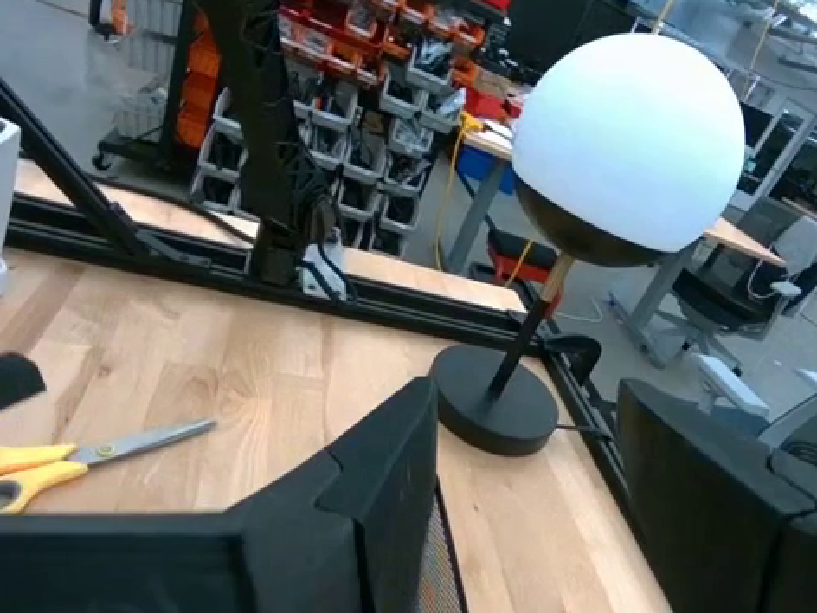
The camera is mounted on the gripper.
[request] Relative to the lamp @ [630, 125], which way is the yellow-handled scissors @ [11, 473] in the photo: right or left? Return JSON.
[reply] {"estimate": "left"}
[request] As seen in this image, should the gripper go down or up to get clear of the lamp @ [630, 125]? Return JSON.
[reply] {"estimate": "down"}
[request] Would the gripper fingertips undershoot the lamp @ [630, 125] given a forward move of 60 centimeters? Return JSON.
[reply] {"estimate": false}
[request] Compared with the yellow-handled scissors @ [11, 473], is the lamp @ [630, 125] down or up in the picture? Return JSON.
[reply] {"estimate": "up"}
